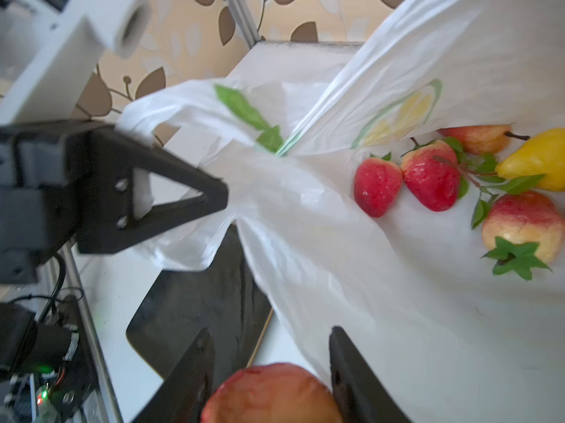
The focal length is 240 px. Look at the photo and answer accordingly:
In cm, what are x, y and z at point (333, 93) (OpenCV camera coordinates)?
(2.6, -5.7, 12.1)

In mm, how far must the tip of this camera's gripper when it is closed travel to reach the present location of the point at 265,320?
199

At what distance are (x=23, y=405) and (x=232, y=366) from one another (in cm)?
38.5

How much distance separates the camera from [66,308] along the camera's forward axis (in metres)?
0.429

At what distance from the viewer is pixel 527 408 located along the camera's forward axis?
0.195 meters

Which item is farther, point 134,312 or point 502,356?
point 134,312

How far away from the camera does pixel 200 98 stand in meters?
0.122

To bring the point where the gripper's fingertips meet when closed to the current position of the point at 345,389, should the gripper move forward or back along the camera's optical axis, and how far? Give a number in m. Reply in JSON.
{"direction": "back", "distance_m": 0.020}

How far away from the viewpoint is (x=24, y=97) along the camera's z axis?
0.321ft

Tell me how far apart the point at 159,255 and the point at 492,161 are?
351mm

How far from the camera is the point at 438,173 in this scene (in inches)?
10.35

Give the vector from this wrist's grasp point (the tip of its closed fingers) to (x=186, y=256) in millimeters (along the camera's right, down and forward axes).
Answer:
(-68, -16, 85)

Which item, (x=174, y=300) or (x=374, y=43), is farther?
(x=174, y=300)

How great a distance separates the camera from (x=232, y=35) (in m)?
0.685

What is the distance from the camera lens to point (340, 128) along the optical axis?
0.484 feet

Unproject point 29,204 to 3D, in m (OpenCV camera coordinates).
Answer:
(-0.105, -0.003, 0.094)

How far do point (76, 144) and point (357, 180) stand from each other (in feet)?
0.861

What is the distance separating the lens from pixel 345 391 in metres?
0.075

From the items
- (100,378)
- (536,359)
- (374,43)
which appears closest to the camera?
(374,43)

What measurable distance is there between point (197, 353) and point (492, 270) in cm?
28.4

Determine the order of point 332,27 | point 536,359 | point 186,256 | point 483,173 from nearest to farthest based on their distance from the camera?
1. point 186,256
2. point 536,359
3. point 483,173
4. point 332,27

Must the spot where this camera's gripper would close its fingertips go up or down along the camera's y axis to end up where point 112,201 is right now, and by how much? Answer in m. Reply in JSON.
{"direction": "up", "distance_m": 0.053}

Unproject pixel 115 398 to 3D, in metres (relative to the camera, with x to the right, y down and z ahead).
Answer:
(-0.232, 0.243, 0.325)

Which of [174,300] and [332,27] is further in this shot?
[332,27]

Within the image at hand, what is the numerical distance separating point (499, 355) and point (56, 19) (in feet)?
1.194

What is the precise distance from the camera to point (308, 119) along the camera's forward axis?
0.427 ft

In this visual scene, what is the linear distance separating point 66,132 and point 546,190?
0.364 metres
